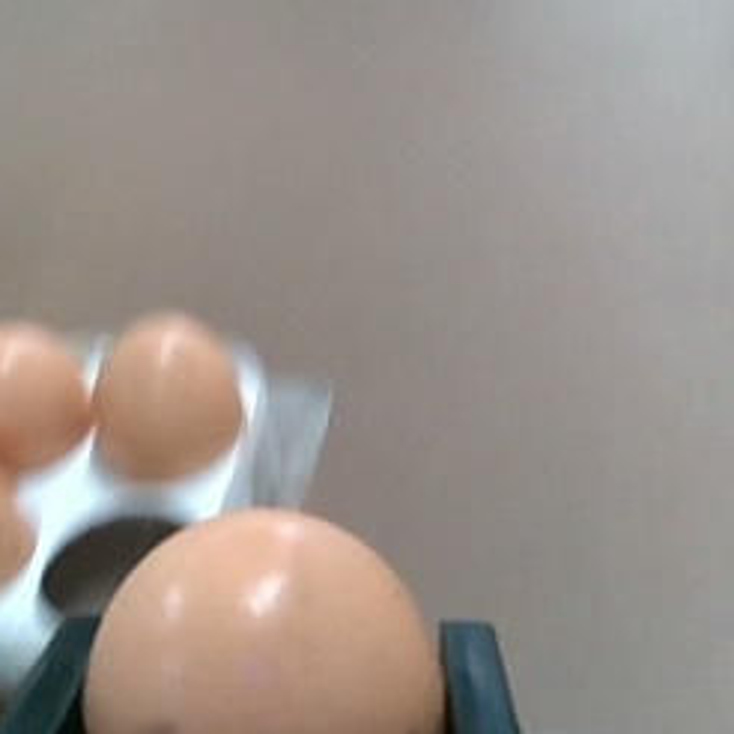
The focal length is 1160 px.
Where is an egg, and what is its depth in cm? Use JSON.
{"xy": [264, 705], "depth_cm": 12.3}
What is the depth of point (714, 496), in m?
0.315
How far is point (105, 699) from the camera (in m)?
0.129
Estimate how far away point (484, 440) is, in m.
0.343
